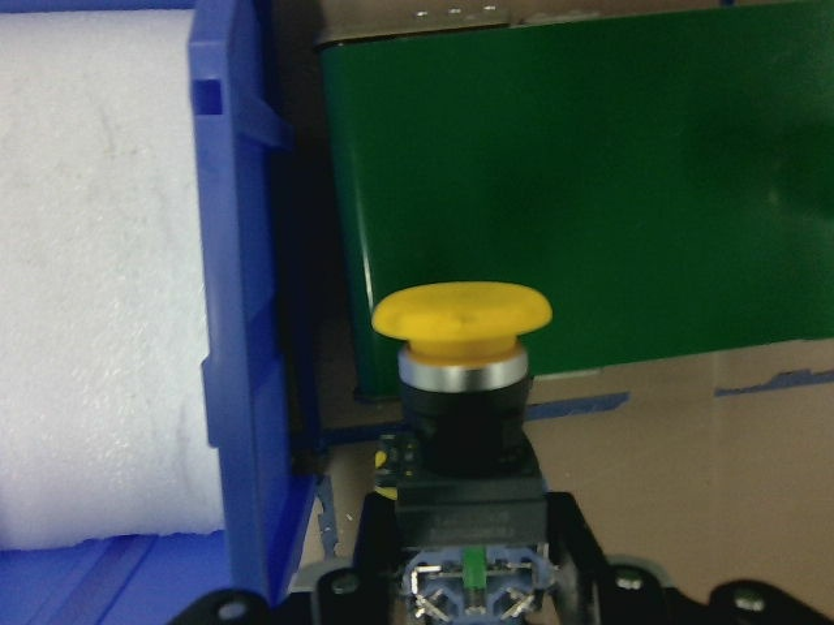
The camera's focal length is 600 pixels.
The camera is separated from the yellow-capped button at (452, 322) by 14.3 centimeters.
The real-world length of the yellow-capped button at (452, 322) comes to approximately 4.5 centimeters.
